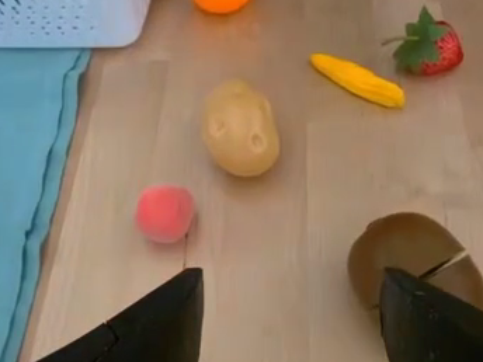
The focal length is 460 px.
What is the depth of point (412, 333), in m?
0.09
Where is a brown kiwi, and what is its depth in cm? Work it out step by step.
Location: (405, 242)
Opposite edges: (348, 260), (473, 263)
Apparent size = √((473 − 348)² + (263 − 260)²) = 125 px
Actual size ≈ 5.1 cm
Depth = focal length × actual size ÷ apparent size = 460 × 5.1 ÷ 125 = 18.8 cm
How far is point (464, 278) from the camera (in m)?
0.18
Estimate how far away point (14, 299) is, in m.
0.24
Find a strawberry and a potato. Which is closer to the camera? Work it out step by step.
Strawberry: pixel (430, 51), depth ≈ 26.5 cm
Potato: pixel (240, 135), depth ≈ 24.0 cm
Comparison: 24.0 < 26.5
Answer: potato
